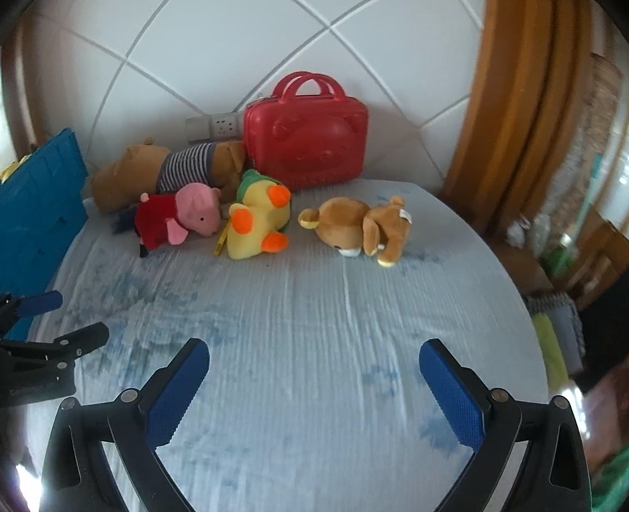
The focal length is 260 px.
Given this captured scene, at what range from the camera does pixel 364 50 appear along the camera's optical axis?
52.5cm

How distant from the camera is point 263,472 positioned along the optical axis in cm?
23.2

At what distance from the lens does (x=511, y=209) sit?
0.75 metres

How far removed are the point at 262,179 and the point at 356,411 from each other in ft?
1.42

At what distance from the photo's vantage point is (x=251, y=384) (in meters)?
0.32

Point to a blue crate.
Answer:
[29,215]

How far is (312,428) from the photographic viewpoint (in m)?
0.28

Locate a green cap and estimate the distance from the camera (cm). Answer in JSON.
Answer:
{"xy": [249, 180], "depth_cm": 47.8}

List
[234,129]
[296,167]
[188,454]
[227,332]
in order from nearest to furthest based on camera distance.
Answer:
[188,454], [227,332], [296,167], [234,129]

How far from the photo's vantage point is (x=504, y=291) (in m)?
0.45

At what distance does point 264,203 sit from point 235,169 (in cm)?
16.2

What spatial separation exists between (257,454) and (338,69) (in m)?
0.84

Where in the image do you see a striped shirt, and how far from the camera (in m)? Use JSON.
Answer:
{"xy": [170, 169], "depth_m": 0.531}

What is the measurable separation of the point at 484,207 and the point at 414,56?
0.56 m

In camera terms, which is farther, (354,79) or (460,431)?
(354,79)

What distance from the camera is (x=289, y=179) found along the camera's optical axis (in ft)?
1.91

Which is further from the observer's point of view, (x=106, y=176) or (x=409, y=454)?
(x=106, y=176)

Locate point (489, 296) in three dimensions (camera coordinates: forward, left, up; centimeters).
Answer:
(43.6, -36.3, -8.1)

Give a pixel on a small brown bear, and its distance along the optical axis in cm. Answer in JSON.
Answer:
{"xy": [358, 225], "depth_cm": 43.1}

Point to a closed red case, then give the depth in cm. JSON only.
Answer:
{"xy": [306, 139], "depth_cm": 52.3}

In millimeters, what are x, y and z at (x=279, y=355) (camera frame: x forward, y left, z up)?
(353, 52, -145)

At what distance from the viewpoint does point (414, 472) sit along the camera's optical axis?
0.754 feet
